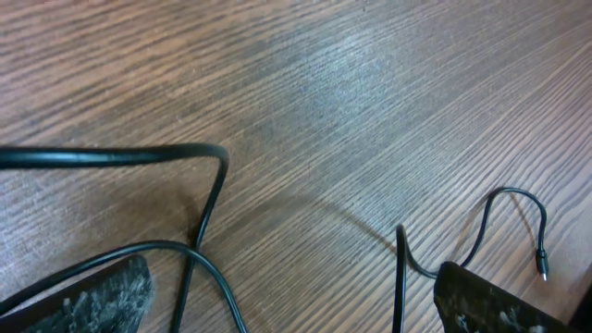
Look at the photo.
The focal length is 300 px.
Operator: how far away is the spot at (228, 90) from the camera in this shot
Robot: Looks like 13 cm.
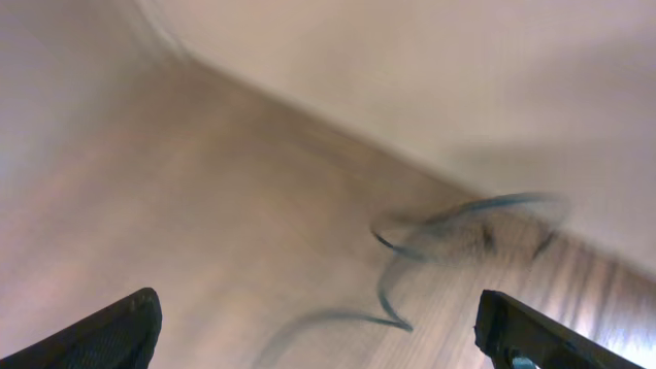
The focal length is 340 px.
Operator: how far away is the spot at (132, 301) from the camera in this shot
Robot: Looks like 8 cm.
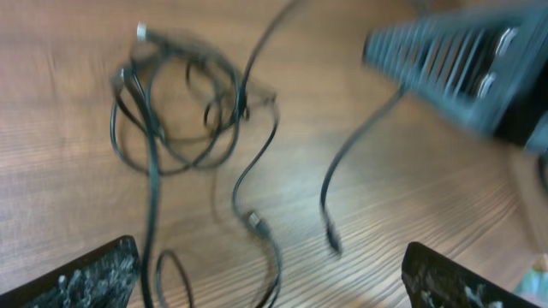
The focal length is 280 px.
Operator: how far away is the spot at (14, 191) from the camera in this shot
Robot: Looks like 20 cm.
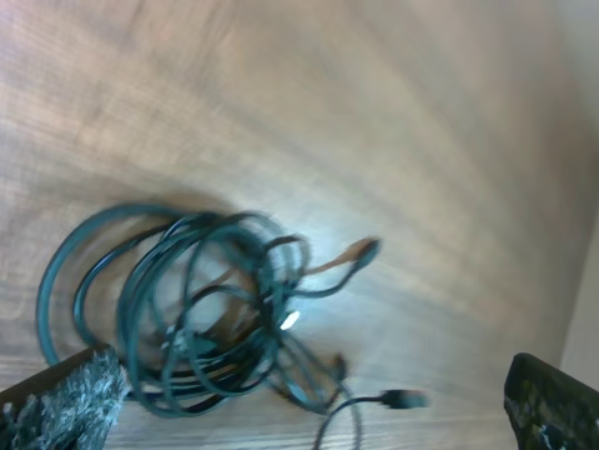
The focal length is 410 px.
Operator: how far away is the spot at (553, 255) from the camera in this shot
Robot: Looks like 65 cm.
